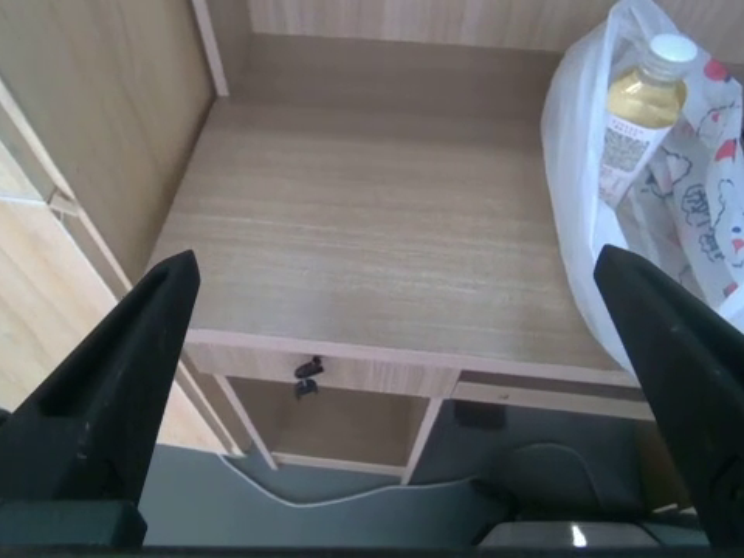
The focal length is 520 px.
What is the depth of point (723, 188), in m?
0.411
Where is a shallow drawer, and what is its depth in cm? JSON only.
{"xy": [225, 361], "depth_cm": 53.6}
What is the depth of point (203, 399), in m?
0.767
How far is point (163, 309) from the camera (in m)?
0.108
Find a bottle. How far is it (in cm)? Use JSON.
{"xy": [645, 103], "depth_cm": 41.2}
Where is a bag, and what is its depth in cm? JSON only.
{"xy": [685, 222], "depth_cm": 47.2}
